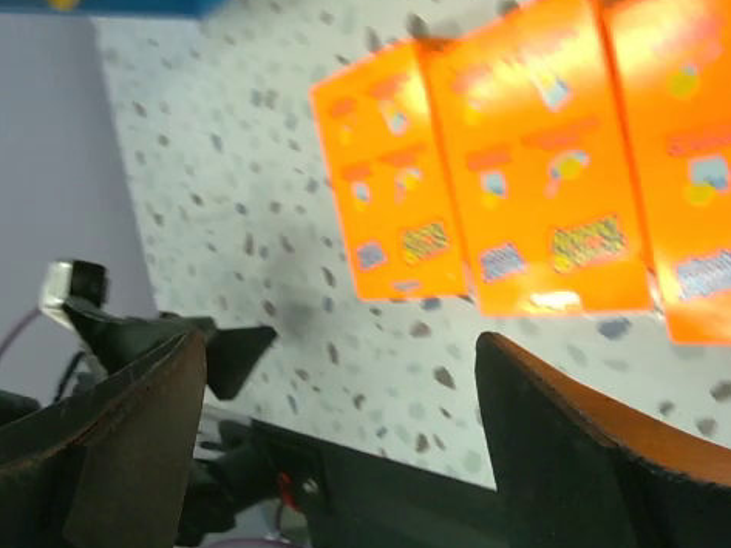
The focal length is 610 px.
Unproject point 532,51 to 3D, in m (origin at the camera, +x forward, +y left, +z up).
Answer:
(0.294, -0.080, 0.107)

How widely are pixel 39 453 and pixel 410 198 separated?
0.316 meters

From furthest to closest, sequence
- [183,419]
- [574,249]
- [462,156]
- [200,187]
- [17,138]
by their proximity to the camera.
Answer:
1. [17,138]
2. [200,187]
3. [462,156]
4. [574,249]
5. [183,419]

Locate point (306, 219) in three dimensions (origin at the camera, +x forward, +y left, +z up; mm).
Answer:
(528, 51, 47)

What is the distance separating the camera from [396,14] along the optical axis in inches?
15.93

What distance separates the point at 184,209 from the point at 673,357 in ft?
1.777

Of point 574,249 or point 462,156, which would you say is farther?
point 462,156

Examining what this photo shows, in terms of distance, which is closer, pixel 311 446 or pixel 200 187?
pixel 311 446

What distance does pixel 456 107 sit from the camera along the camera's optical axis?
0.334 metres

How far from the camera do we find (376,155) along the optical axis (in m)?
0.386

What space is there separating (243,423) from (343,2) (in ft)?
1.548

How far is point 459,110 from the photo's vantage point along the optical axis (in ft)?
1.092

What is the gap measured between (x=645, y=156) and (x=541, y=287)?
0.279 feet

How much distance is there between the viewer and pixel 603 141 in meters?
0.280

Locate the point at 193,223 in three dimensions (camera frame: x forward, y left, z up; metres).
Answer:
(0.689, 0.196, 0.058)

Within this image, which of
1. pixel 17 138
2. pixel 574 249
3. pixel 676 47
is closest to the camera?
pixel 676 47

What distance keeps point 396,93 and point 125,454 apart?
30.5 centimetres

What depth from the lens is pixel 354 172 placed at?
0.405 m

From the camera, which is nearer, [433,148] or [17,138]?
[433,148]

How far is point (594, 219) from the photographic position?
29.2 cm

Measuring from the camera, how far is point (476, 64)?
1.042 ft

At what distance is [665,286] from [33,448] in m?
0.266

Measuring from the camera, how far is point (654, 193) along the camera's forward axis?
26.8 centimetres
